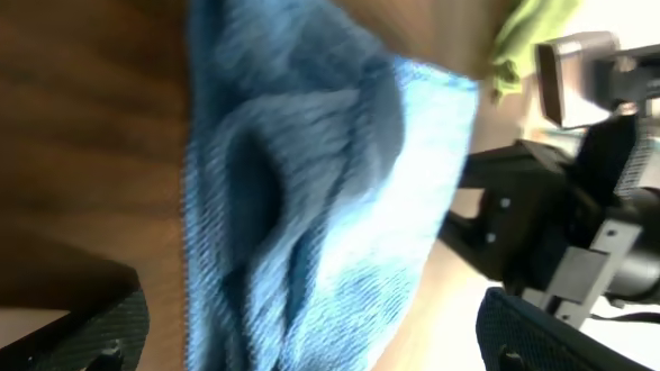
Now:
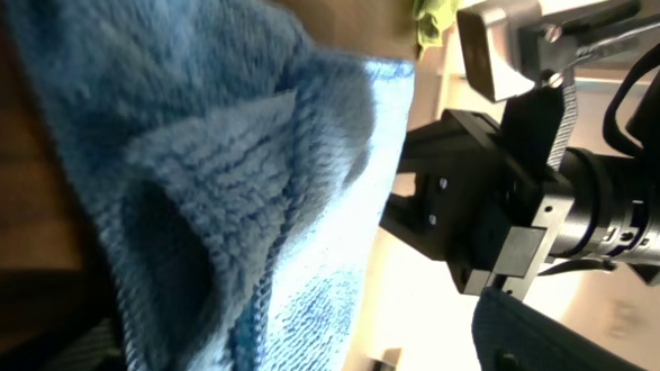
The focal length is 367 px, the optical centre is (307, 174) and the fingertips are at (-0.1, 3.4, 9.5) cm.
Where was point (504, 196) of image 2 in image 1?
[568, 226]
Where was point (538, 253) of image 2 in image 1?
[598, 281]
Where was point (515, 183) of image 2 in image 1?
[579, 209]
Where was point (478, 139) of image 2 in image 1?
[545, 164]
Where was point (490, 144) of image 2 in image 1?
[558, 170]
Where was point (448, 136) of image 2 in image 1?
[514, 159]
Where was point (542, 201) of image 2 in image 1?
[604, 224]
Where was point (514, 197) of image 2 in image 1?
[579, 226]
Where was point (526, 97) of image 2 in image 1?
[598, 128]
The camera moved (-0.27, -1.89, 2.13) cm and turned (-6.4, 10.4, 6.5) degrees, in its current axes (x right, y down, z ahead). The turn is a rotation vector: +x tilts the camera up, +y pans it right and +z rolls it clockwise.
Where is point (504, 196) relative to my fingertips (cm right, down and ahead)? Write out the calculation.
Same point in image 1: (568, 226)
Lens distortion: small
Corrected for the turn = (568, 226) rotated by (6.4, -10.4, -6.5) degrees = (479, 158)
Parallax in y = 158 - 196 = -38 px
Pixels from centre = 158 - 174 = -16 px
Depth = (focal length * move down - pixels from centre * move ahead) / parallax = (367 * (-1.89) - (-16) * 2.13) / (-38) = (-693.63 - (-34.08)) / (-38) = -659.55 / (-38) = 17.4 cm
Right of the camera = (x - centre x) * depth / focal length = (504 - 307) * 17.4 / 367 = 9.3 cm
Down from the camera = (y - centre y) * depth / focal length = (196 - 174) * 17.4 / 367 = 1.0 cm
Offset = (right, down, depth) - fingertips = (9.3, 1.0, 17.4) - (-0.1, 3.4, 9.5) = (9.4, -2.4, 7.9) cm
If I closed now, would that point be between the fingertips? no
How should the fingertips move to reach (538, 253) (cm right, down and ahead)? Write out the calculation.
Same point in image 1: (598, 281)
Lens distortion: small
Corrected for the turn = (598, 281) rotated by (6.4, -10.4, -6.5) degrees = (504, 203)
Parallax in y = 203 - 253 = -50 px
Pixels from centre = 203 - 174 = 29 px
Depth = (focal length * move down - pixels from centre * move ahead) / parallax = (367 * (-1.89) - 29 * 2.13) / (-50) = (-693.63 - 61.77) / (-50) = -755.4 / (-50) = 15.1 cm
Right of the camera = (x - centre x) * depth / focal length = (538 - 307) * 15.1 / 367 = 9.5 cm
Down from the camera = (y - centre y) * depth / focal length = (253 - 174) * 15.1 / 367 = 3.3 cm
Offset = (right, down, depth) - fingertips = (9.5, 3.3, 15.1) - (-0.1, 3.4, 9.5) = (9.6, -0.1, 5.6) cm
If I closed now, would that point be between the fingertips? no
